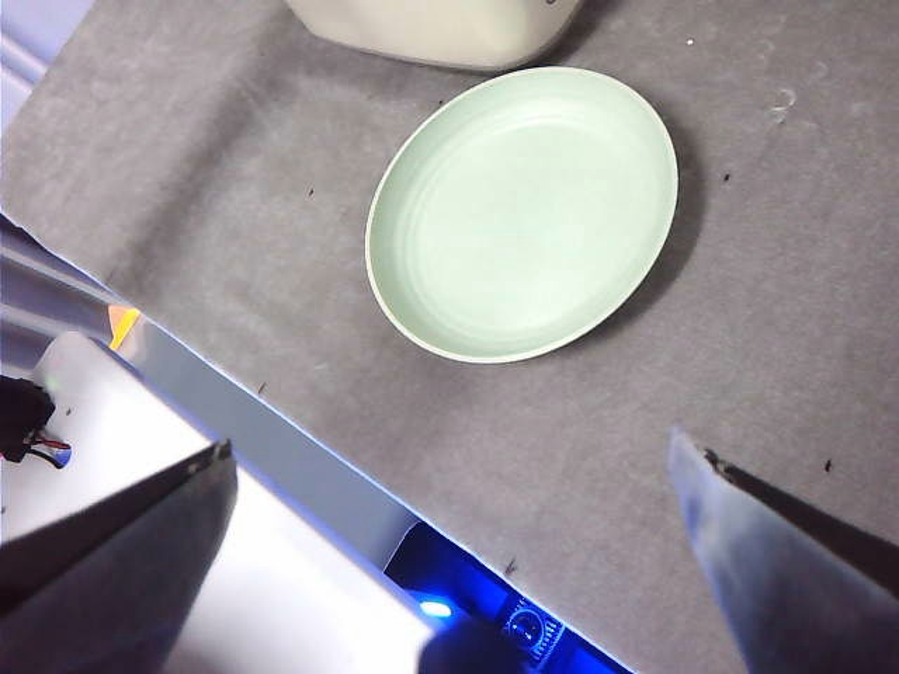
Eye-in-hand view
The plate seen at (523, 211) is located 29 cm from the end effector's fingertips.
